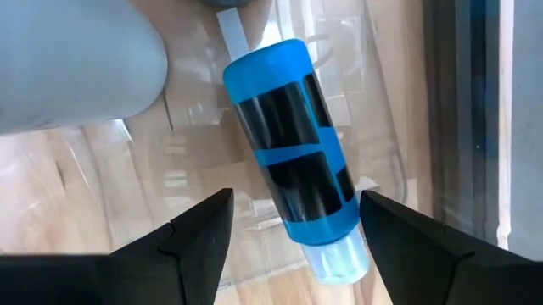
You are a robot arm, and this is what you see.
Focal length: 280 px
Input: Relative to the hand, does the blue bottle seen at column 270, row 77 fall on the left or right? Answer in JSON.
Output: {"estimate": "left"}
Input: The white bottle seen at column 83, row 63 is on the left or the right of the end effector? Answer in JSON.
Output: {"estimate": "left"}
